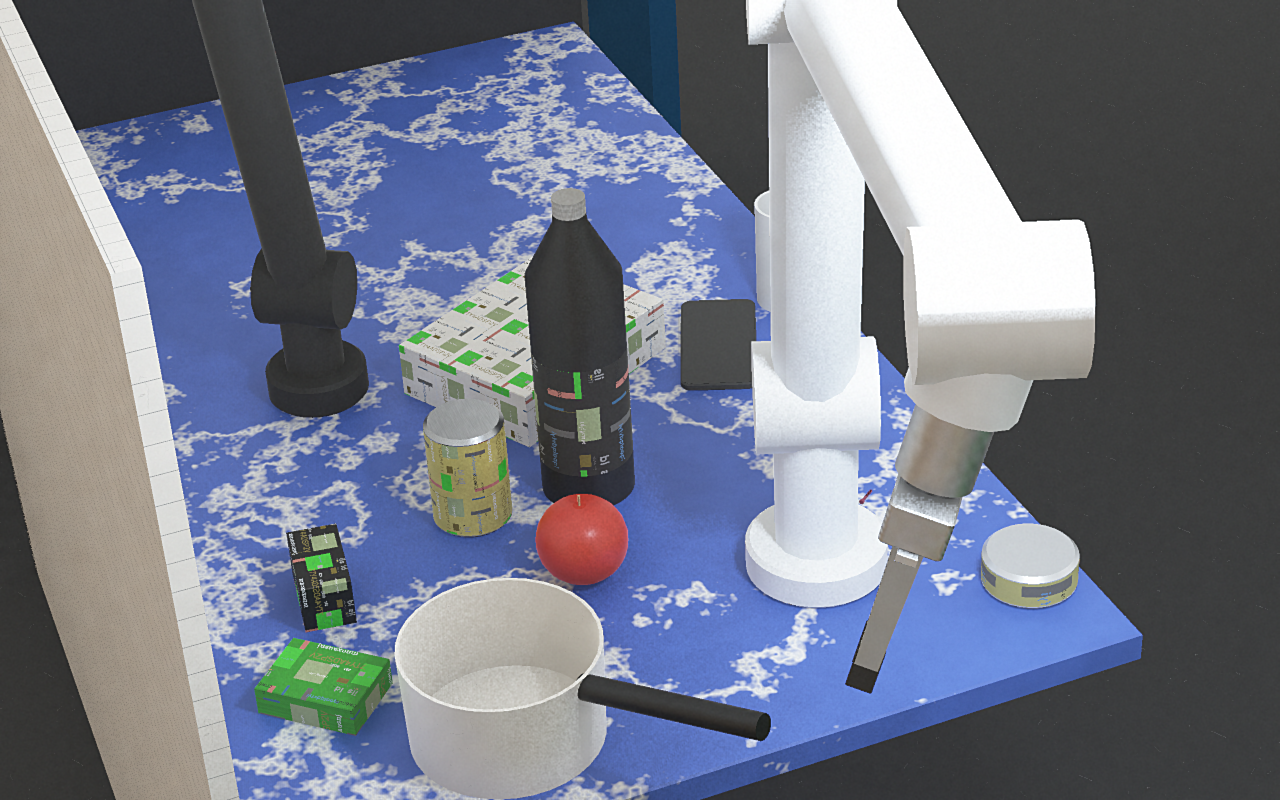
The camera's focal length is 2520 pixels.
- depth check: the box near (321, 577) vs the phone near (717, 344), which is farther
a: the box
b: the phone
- b
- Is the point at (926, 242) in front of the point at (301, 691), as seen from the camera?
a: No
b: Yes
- b
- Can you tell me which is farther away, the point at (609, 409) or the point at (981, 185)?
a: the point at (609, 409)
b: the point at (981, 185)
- a
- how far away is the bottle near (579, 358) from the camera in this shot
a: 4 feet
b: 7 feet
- b
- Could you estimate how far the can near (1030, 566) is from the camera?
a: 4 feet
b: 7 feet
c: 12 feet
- b
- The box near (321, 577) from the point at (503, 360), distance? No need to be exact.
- 1 foot
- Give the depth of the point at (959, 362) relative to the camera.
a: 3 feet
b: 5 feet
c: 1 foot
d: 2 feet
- b
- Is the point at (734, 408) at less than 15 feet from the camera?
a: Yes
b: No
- a
